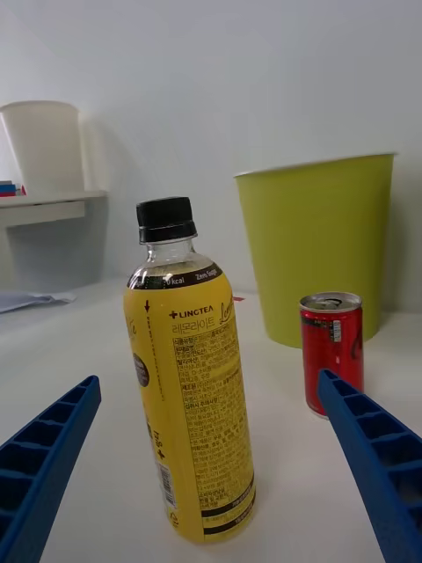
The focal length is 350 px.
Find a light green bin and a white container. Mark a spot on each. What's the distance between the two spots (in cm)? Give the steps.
Light green bin: at (316, 242), depth ≈ 39.6 cm
White container: at (45, 144), depth ≈ 90.8 cm
Difference in the image plane ≈ 64.3 cm
Depth difference = 90.8 - 39.6 = 51.2 cm
Total distance = √(difference in the image plane² + depth difference²) = √(64.3² + 51.2²) = 82.2 cm
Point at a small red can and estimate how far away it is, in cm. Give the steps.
Location: (331, 351)
Edges: (302, 354), (362, 353)
Apparent size = √((362 - 302)² + (354 - 353)²) = 60 px
Actual size ≈ 5.0 cm
Distance = focal length · actual size / apparent size = 350 · 5.0 / 60 = 29.2 cm
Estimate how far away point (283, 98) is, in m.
0.55
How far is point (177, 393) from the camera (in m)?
0.18
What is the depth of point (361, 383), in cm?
30.0
